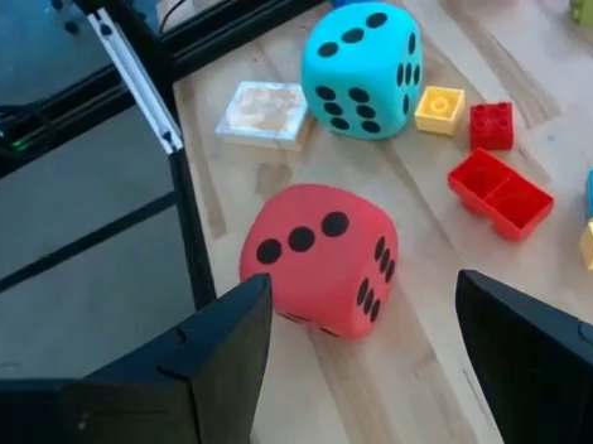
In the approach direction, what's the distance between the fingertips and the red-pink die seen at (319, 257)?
12.0 cm

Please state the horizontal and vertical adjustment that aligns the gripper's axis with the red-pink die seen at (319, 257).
1.9 cm to the left / 4.5 cm down

